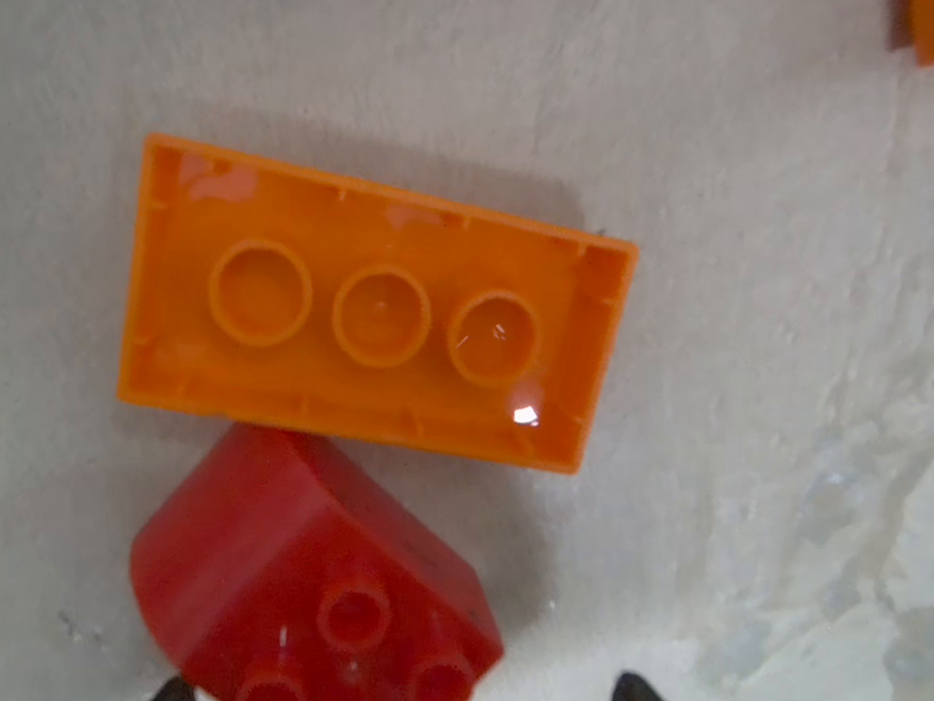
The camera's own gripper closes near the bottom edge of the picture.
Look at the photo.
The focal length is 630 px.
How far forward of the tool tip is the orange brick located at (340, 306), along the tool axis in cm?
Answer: 1.2 centimetres.
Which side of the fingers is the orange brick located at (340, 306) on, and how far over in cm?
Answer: Left 0.9 centimetres.
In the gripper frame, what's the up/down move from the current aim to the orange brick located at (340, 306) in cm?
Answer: Up 5.5 centimetres.
